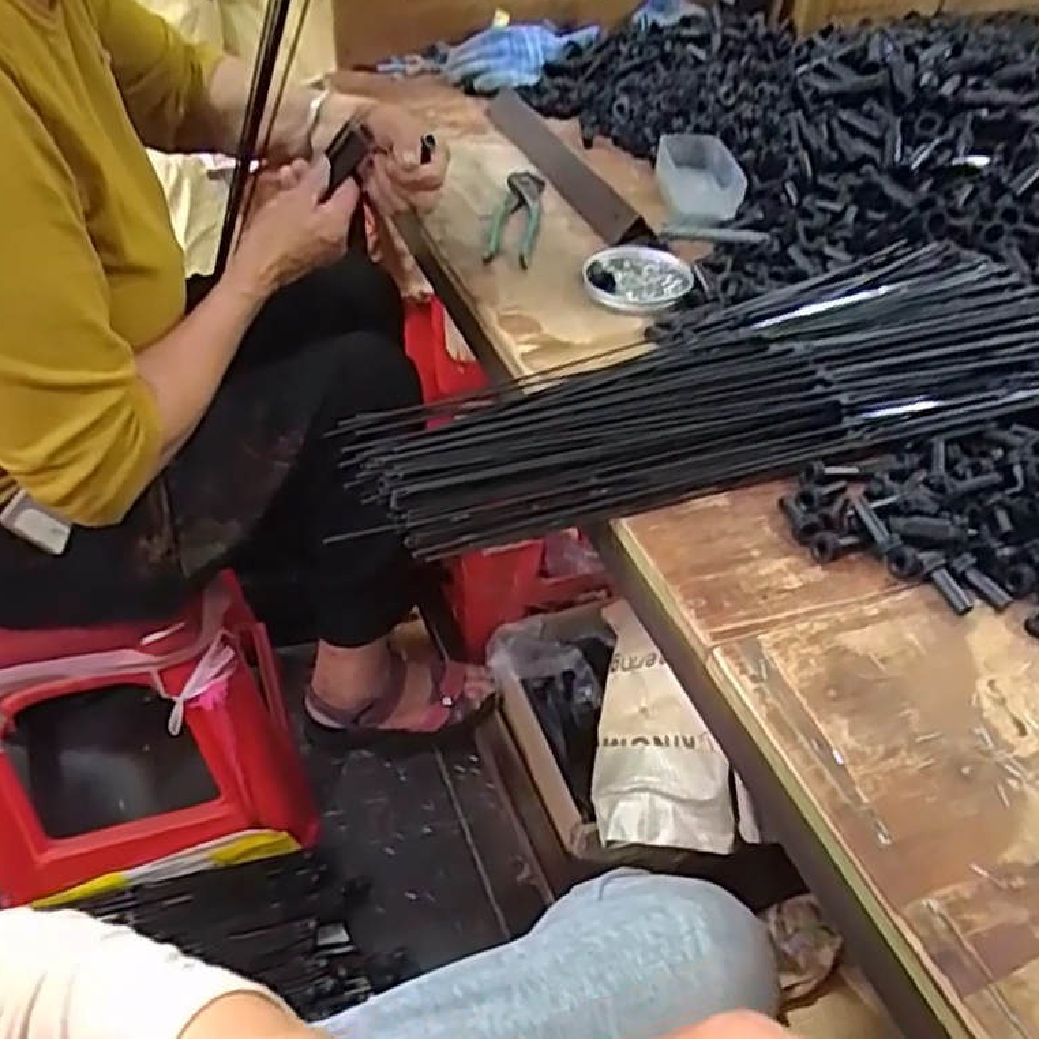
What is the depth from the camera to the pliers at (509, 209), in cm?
82.0
